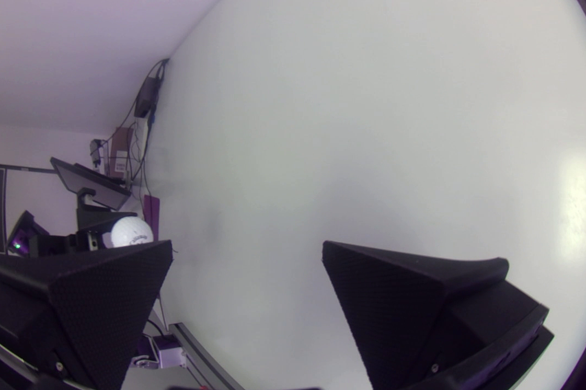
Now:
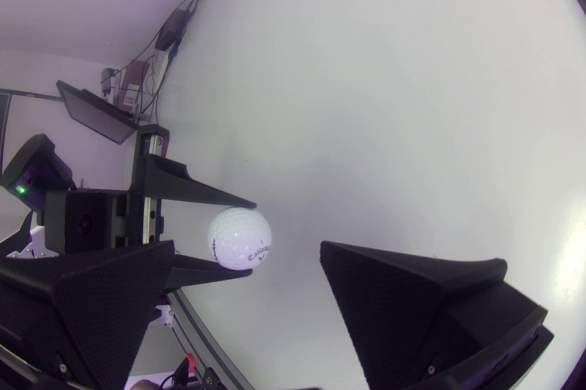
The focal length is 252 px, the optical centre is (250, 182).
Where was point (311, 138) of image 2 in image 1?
[264, 184]
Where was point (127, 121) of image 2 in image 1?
[120, 189]
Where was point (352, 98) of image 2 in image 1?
[288, 144]
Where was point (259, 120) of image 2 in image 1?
[225, 175]
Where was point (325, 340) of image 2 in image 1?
[307, 349]
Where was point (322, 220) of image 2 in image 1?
[282, 249]
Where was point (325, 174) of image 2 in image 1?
[278, 211]
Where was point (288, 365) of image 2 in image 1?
[285, 377]
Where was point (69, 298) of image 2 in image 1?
on the gripper
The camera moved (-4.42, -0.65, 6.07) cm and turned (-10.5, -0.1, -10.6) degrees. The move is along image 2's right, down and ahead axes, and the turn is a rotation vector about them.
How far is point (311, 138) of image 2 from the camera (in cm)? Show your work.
Same point in image 1: (264, 184)
Lens distortion: small
With the camera's turn undone = (264, 184) rotated by (10.5, 0.1, 10.6) degrees = (268, 140)
Parallax in x = 268 − 311 = -43 px
Pixels from centre = 268 − 250 = 18 px
Depth = (focal length × move right − pixels from centre × move ahead) ÷ parallax = (252 × (-4.42) − 18 × 6.07) ÷ (-43) = (-1113.84 − 109.26) ÷ (-43) = -1223.1 ÷ (-43) = 28.4 cm
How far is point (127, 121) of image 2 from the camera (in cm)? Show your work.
Same point in image 1: (120, 189)
Lens distortion: too large to triangulate
Estimated depth ≈ 83.7 cm
